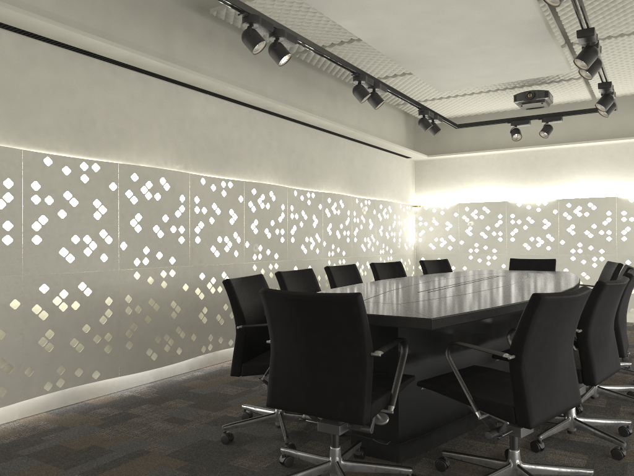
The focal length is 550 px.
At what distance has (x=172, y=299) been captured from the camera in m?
3.72

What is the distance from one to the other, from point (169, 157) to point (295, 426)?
6.66ft

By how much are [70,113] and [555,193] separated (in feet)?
18.0

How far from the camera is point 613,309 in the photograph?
96.2 inches

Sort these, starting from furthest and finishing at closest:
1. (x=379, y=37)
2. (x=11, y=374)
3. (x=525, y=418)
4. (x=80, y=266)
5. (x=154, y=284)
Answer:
1. (x=154, y=284)
2. (x=379, y=37)
3. (x=80, y=266)
4. (x=11, y=374)
5. (x=525, y=418)

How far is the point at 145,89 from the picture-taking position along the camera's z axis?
3606 mm

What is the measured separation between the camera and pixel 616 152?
625 centimetres

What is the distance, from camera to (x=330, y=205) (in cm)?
548

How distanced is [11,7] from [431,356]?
2537mm

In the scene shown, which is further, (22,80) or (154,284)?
(154,284)

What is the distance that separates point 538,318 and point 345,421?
2.39 ft

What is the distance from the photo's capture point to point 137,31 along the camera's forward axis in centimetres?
355

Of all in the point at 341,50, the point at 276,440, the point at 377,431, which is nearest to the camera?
the point at 377,431

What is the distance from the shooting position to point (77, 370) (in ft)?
10.4

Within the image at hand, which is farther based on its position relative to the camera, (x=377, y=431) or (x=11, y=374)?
(x=11, y=374)

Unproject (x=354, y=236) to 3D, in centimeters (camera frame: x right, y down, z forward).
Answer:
(40, -2, 592)

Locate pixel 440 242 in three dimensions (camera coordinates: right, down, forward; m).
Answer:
(1.62, 0.06, 7.19)

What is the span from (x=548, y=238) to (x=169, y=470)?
5500 millimetres

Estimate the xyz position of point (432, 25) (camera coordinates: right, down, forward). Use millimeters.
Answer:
(657, -1209, 3122)

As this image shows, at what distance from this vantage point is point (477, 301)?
2.44 meters

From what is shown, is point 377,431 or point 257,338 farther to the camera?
point 257,338

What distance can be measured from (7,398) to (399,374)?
2.02m

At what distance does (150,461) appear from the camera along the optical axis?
2.32 m
